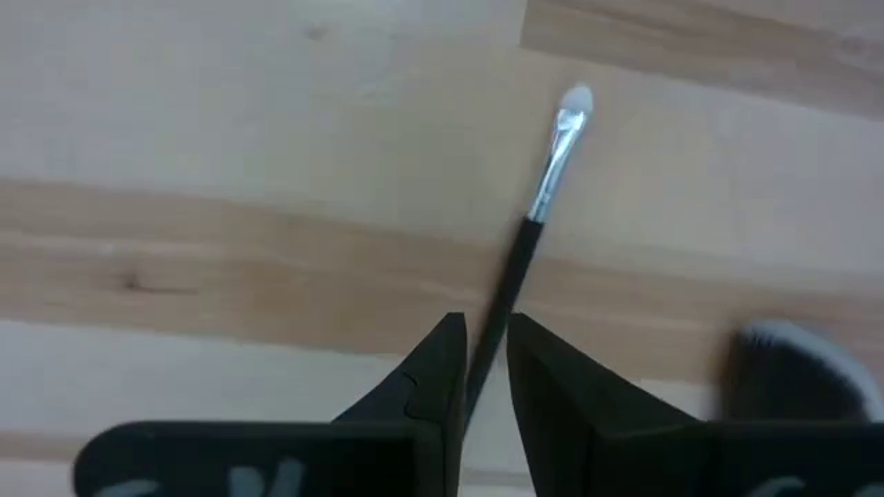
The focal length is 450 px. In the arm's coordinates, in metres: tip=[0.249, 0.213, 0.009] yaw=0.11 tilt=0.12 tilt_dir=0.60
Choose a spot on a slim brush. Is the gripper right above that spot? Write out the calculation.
Slim brush: pixel (532, 228)
Going straight down, the gripper lands at: (470, 288)
Gap right in the picture ≈ 0.018 m
Gap up in the picture ≈ 0.018 m
Picture right, in the arm's axes = (cos(yaw), sin(yaw)) = (cos(0.11), sin(0.11)) = (0.994, 0.110)
Picture up, in the arm's axes = (-sin(yaw), cos(yaw)) = (-0.110, 0.994)
Move = gap right × picture right + gap up × picture up = 0.018 × (0.994, 0.110) + 0.018 × (-0.110, 0.994) = (0.016, 0.020) m
Goal = tip + move = (0.249, 0.213) + (0.016, 0.020) = (0.265, 0.233) m
Length of the move = √(0.016² + 0.020²) = 0.026 m
Lined up (within 0.02 m)? 0.026 ≥ 0.02, so no
